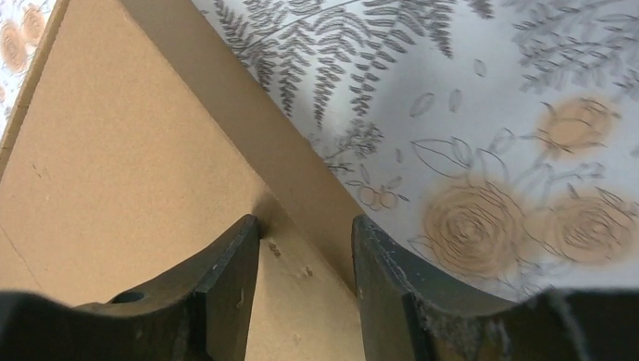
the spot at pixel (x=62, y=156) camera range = 20 cm
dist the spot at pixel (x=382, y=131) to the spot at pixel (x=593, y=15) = 9 cm
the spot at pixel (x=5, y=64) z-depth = 32 cm
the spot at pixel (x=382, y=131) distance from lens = 18 cm
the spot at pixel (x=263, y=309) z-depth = 16 cm
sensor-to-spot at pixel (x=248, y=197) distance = 15 cm
